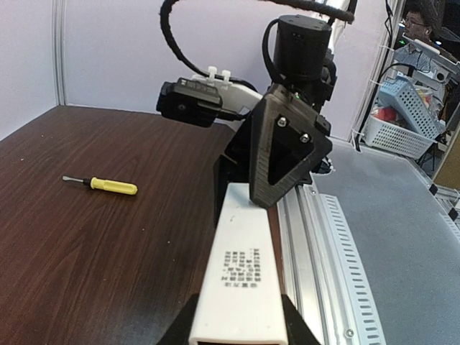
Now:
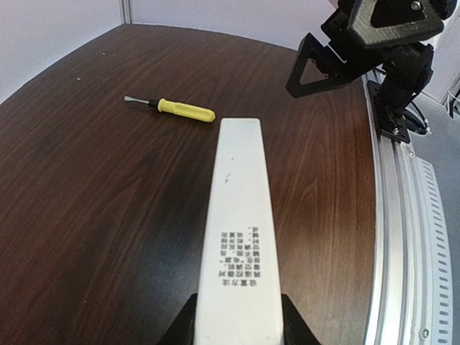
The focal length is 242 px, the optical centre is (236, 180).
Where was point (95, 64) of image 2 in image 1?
[35, 145]
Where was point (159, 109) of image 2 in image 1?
[92, 186]
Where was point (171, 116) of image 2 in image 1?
[102, 192]
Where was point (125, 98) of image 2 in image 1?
[63, 177]
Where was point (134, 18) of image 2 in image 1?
[67, 100]
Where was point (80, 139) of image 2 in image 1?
[29, 214]
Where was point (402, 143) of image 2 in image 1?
[304, 185]
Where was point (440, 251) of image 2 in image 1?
[352, 264]
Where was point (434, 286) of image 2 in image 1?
[350, 294]
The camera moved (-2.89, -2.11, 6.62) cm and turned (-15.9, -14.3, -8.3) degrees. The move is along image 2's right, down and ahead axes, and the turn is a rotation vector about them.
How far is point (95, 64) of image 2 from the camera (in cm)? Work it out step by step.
Match in image 1: (35, 145)
Lens distortion: too large to triangulate
Depth by eye ≈ 41.7 cm
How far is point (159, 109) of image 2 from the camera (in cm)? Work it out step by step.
Match in image 1: (92, 186)
Lens distortion: too large to triangulate
Depth by eye ≈ 31.5 cm
